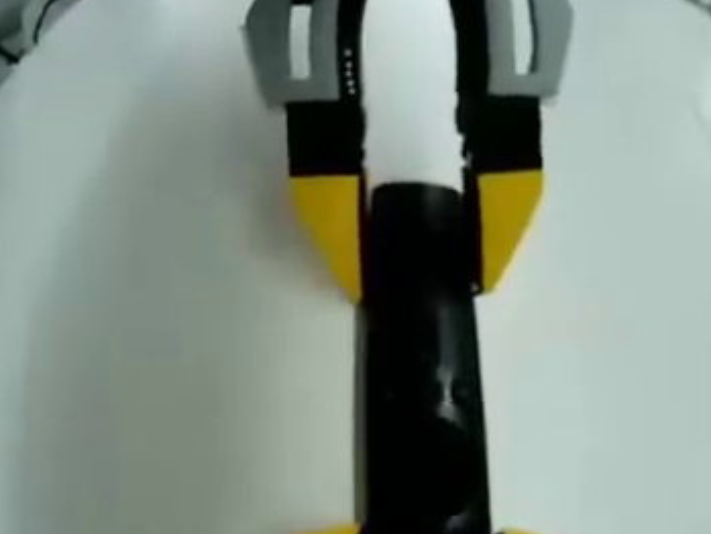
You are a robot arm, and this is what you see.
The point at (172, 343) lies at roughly 16.1 cm from the camera.
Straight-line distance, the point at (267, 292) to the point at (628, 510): 17.9 cm.
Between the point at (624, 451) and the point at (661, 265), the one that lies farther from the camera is the point at (661, 265).
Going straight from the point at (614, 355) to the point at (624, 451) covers 4.5 cm.
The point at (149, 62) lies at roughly 25.4 cm from the camera.
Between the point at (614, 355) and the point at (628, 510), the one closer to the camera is the point at (628, 510).
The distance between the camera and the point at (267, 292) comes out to 17.4 cm.
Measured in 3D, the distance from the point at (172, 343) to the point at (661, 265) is 24.4 cm.
